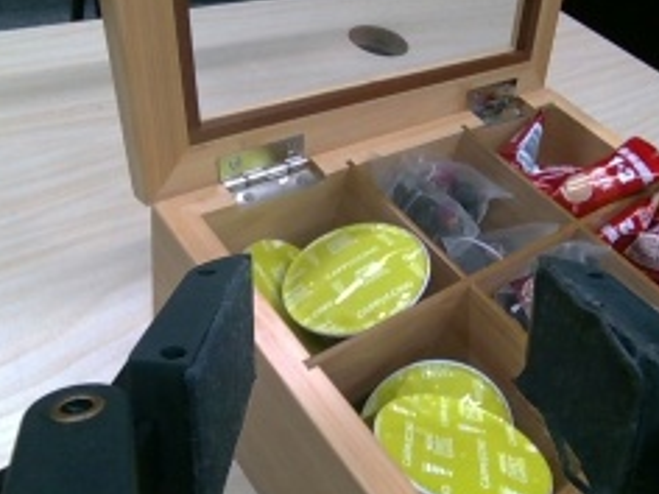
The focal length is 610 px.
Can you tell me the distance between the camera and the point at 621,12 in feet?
3.676

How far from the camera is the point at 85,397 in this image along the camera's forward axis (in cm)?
7.1

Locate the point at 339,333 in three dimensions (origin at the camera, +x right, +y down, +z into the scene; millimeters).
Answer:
(3, 29, 198)

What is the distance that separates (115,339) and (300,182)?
0.336 feet

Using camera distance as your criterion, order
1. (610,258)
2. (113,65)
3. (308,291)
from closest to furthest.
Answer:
(113,65)
(308,291)
(610,258)

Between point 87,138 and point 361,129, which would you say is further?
point 87,138

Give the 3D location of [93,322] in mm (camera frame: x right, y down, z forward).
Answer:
(-100, 32, 258)

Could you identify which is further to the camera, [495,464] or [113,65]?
[113,65]

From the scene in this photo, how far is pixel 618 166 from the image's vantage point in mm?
263

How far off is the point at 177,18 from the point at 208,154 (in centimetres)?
4.6

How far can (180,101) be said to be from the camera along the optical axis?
7.89 inches

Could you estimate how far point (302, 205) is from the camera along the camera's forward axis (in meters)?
0.238

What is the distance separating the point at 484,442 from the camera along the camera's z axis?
17.9 cm

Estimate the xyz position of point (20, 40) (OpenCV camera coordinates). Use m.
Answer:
(-0.197, -0.132, 0.395)

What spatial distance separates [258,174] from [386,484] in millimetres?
124

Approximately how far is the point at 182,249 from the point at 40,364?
0.296ft

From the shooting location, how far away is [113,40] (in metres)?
0.186

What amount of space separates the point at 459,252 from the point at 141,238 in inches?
6.15

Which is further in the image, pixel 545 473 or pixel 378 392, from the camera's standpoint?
pixel 378 392

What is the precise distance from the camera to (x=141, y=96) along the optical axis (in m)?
0.192

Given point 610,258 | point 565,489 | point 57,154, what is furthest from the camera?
point 57,154

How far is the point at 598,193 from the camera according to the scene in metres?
0.260

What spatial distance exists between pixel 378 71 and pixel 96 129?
17.4cm
